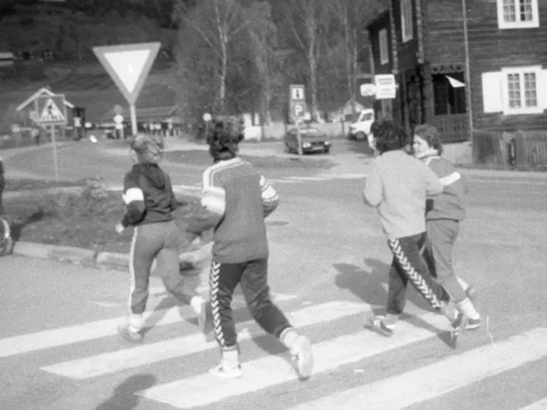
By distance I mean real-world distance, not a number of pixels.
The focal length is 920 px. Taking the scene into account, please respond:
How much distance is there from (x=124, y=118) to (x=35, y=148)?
9.75ft

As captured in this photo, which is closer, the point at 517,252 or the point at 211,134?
the point at 211,134

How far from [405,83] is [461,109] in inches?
105

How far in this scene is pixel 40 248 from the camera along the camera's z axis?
1269cm

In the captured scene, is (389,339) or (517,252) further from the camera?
(517,252)

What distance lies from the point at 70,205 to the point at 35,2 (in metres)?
10.2

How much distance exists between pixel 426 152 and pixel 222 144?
2149mm

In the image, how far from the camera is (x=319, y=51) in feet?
68.2

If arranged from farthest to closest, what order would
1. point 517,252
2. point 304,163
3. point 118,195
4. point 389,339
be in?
point 304,163, point 118,195, point 517,252, point 389,339

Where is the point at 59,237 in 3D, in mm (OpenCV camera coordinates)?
(-3093, 464, 13449)

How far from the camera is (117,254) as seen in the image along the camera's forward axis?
1175 centimetres

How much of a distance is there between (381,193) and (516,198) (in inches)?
476

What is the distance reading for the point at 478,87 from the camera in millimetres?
34859

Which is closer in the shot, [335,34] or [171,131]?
[335,34]

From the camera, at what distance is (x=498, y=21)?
3465 centimetres

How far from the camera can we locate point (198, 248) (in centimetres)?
1243

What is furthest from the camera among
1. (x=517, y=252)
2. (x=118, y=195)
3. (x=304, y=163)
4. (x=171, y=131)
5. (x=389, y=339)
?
(x=304, y=163)

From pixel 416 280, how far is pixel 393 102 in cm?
3676

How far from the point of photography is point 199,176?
1165 inches

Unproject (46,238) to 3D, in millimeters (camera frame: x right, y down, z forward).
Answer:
(-3271, 482, 13410)

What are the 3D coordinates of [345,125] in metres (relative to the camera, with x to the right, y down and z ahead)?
(3.78, -4.18, 47.81)

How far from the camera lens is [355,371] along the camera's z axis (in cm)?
647

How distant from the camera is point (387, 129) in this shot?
7.34 metres
